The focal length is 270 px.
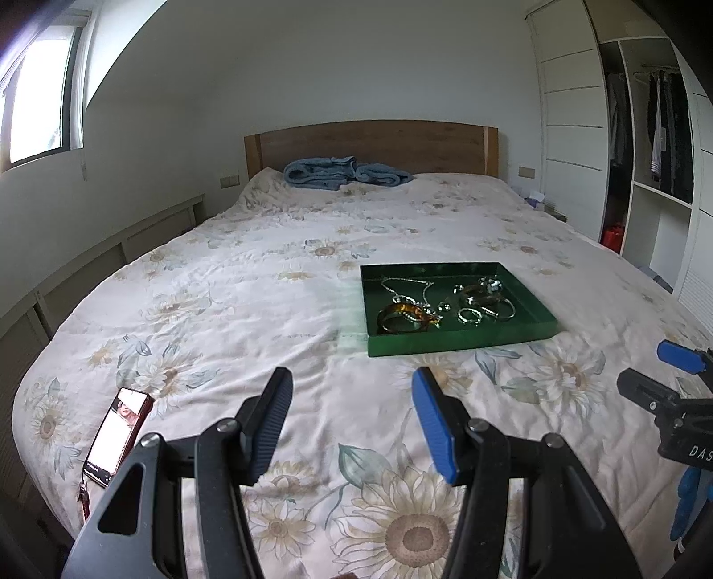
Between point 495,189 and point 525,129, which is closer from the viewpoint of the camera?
point 495,189

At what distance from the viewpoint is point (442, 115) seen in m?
1.57

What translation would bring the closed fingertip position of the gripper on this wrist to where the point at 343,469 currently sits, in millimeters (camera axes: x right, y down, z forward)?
(-9, 122, 89)

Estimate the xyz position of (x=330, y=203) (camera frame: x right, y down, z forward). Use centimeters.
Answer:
(-11.1, -48.2, 130.6)

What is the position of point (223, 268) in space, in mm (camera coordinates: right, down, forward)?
(-333, -81, 647)

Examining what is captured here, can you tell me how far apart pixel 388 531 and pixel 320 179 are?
1.59 m

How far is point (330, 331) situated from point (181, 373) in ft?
0.76

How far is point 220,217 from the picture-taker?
1.18 m

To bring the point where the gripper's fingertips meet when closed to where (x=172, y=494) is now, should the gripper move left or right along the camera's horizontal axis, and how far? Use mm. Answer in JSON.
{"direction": "left", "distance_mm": 52}

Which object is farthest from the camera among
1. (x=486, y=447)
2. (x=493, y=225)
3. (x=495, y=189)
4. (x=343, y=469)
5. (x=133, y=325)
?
(x=495, y=189)

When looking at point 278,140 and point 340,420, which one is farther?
point 278,140

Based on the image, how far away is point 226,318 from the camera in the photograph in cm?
44.1

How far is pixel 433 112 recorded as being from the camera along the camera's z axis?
156.3cm

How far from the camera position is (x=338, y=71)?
1.44 m

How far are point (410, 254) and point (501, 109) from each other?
1.87 meters

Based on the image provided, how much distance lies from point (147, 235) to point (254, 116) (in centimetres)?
113.7

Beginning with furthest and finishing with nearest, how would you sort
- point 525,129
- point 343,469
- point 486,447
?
point 525,129 > point 343,469 > point 486,447

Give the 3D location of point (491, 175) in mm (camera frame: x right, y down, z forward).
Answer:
(1024, -920, 1692)

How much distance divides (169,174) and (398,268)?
1803 mm

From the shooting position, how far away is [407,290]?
0.49 metres

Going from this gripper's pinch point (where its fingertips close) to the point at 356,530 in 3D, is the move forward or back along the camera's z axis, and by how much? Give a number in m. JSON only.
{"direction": "forward", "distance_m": 0.034}

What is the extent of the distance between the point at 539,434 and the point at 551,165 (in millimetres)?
2299

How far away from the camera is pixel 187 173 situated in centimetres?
162.0

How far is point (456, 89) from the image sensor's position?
1450mm

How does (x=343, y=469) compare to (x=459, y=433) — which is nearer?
(x=459, y=433)

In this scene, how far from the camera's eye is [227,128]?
1.62m

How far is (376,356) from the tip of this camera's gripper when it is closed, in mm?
224
